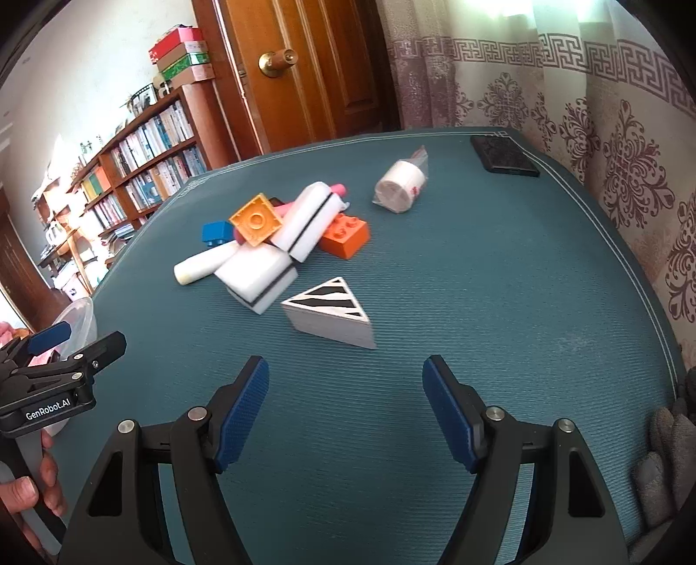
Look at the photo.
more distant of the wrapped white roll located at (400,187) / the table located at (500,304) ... The wrapped white roll
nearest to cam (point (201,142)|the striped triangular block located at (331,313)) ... The striped triangular block located at (331,313)
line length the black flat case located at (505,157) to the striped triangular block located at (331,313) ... 33.6 cm
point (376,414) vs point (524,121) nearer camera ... Point (376,414)
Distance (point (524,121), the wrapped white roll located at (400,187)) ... 38.4 cm
